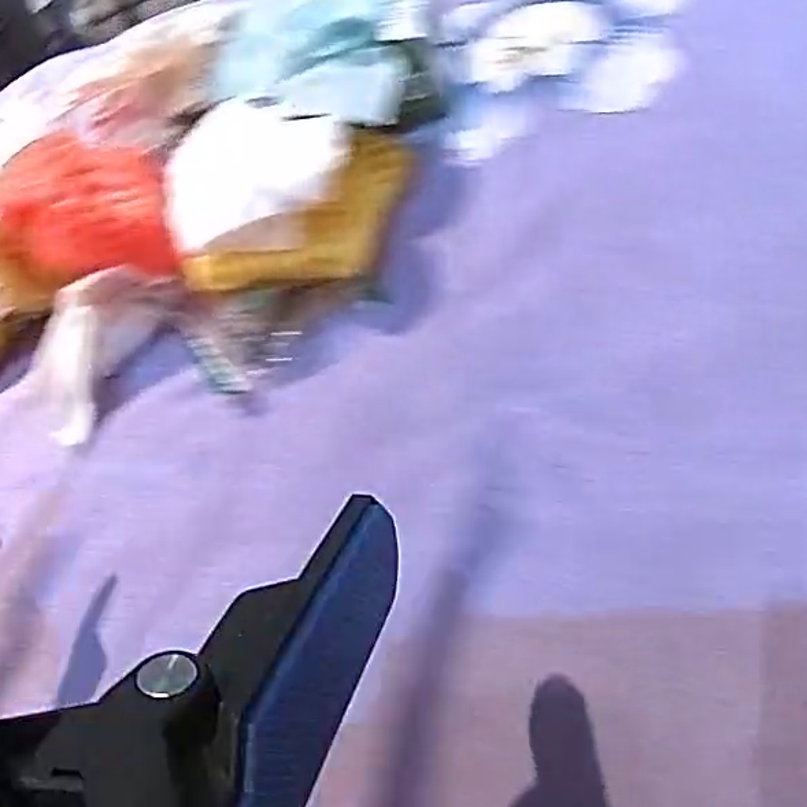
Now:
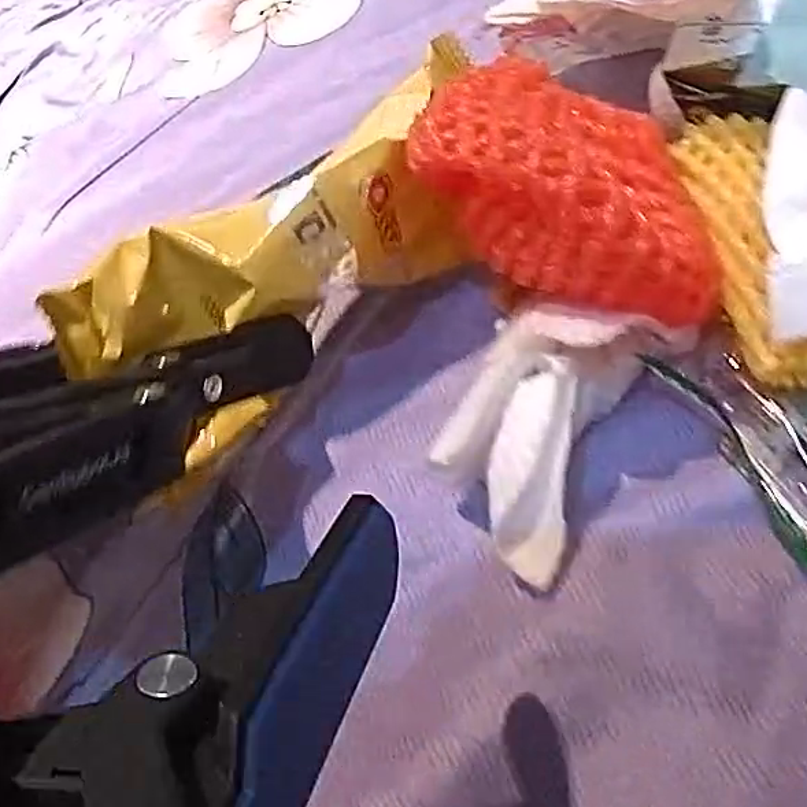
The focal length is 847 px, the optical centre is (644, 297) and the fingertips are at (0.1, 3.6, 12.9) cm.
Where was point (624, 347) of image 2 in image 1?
[123, 293]
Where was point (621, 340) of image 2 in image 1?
[109, 286]
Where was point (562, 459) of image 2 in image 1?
[87, 370]
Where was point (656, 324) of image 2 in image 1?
[138, 271]
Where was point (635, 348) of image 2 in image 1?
[137, 294]
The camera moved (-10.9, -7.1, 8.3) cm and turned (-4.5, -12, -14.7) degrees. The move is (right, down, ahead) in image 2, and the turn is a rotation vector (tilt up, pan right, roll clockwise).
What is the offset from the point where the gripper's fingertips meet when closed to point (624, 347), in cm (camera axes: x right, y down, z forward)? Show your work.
Match in image 1: (123, 293)
Lens distortion: too large to triangulate
Depth ≈ 19.1 cm
Right of the camera = (x − centre x) × depth / focal length = (624 − 644) × 19.1 / 847 = -0.5 cm
Down from the camera = (y − centre y) × depth / focal length = (347 − 297) × 19.1 / 847 = 1.1 cm
Offset = (right, down, depth) − fingertips = (-0.5, 1.1, 19.1) − (0.1, 3.6, 12.9) = (-0.6, -2.5, 6.2) cm
Between the fingers? no
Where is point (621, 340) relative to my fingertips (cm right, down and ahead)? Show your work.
Match in image 1: (109, 286)
Lens distortion: too large to triangulate
Depth ≈ 18.9 cm
Right of the camera = (x − centre x) × depth / focal length = (621 − 644) × 18.9 / 847 = -0.5 cm
Down from the camera = (y − centre y) × depth / focal length = (340 − 297) × 18.9 / 847 = 1.0 cm
Offset = (right, down, depth) − fingertips = (-0.5, 1.0, 18.9) − (0.1, 3.6, 12.9) = (-0.6, -2.6, 6.0) cm
Between the fingers? no
